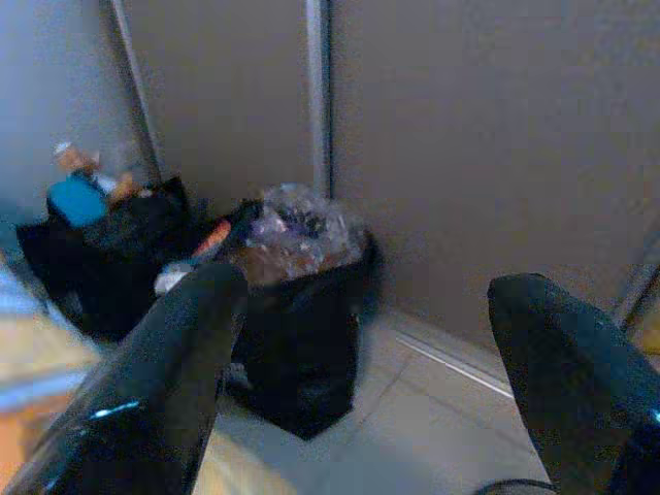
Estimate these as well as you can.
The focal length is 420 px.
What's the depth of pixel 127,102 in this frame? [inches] around 44.9 in
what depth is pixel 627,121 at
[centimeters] around 56.9 cm
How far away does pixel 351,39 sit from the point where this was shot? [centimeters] around 75.3 cm
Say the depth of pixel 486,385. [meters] around 0.927 m
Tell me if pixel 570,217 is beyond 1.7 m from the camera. no
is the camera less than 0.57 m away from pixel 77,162 no
